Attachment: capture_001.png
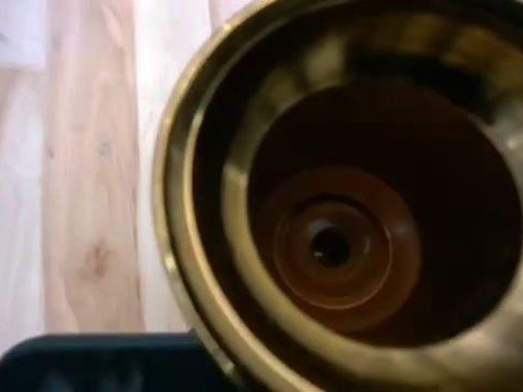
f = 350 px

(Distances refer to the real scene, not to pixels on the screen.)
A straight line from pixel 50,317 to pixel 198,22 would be 16.9 cm long.
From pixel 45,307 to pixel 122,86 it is 11.0 cm.
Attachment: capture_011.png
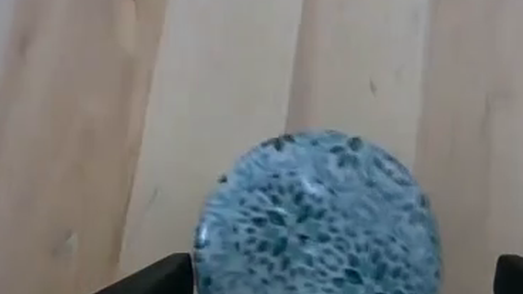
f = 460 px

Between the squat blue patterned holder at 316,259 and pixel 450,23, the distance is 11.4 cm.
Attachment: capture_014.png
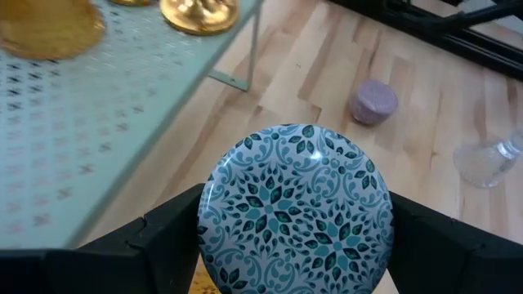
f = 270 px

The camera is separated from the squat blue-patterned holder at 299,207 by 7.9 cm.
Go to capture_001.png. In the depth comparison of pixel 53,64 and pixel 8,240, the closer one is pixel 8,240.
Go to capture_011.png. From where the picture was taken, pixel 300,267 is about 9.8 cm away.
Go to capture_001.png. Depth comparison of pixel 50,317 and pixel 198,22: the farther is pixel 198,22.
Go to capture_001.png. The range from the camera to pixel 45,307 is 14.6 cm.
